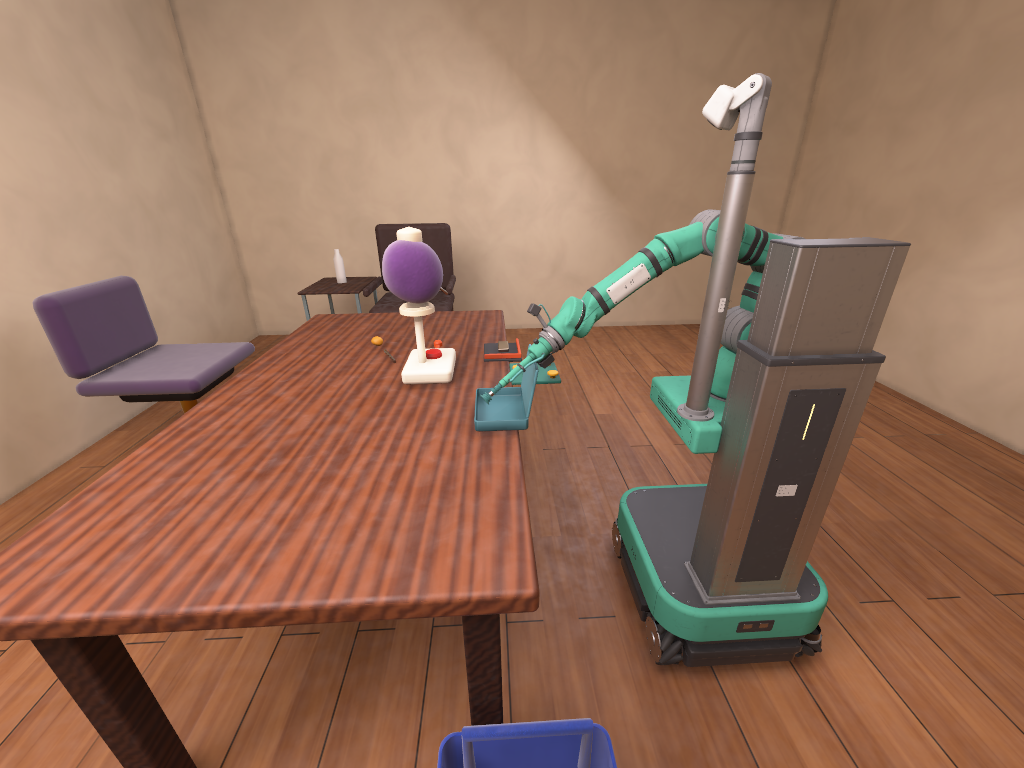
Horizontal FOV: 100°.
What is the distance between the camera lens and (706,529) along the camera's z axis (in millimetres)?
1162

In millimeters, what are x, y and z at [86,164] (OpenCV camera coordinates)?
(-2411, -1244, 2432)

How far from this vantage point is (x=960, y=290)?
8.214ft

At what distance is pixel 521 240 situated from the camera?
394.0 cm

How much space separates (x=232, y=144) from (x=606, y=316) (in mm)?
3558

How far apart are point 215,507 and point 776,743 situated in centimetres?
145.2

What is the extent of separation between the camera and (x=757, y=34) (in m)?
3.384

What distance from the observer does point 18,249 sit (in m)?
2.067

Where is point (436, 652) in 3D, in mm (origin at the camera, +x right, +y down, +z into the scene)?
(-232, 824, 1317)

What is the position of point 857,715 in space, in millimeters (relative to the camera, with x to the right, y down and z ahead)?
(925, 888, 1150)

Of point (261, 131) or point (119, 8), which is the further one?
point (261, 131)

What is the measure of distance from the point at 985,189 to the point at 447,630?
351.4 cm

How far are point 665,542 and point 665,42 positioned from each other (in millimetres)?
3835

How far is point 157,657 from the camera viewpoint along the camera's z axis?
131.2 centimetres

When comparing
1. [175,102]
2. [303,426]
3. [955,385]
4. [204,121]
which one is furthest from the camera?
[204,121]

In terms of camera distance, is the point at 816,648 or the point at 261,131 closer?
the point at 816,648

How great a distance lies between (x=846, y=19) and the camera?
3.227 metres

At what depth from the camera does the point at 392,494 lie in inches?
34.99

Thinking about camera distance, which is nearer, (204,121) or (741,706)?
(741,706)

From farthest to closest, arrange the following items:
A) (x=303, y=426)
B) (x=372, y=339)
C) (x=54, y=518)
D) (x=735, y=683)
(x=372, y=339)
(x=735, y=683)
(x=303, y=426)
(x=54, y=518)

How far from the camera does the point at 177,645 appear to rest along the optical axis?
1.346m

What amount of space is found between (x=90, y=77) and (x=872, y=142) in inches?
197.51

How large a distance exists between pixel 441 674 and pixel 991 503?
7.989 ft
